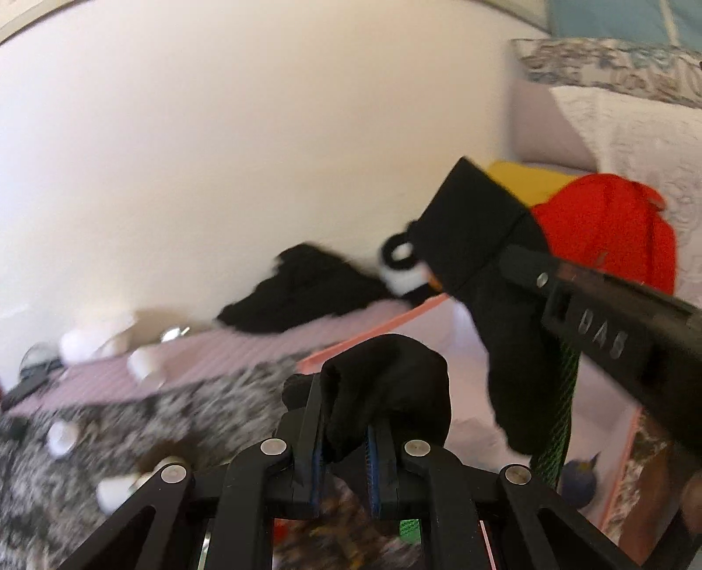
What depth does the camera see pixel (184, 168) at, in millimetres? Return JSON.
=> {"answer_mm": 525}
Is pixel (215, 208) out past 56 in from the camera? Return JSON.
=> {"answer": false}
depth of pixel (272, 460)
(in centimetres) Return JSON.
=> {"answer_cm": 6.8}
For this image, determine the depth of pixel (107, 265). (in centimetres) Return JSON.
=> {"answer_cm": 52.5}
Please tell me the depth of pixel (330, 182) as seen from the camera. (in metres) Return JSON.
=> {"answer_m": 0.656}
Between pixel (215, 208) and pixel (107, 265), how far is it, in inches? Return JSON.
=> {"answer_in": 11.1}
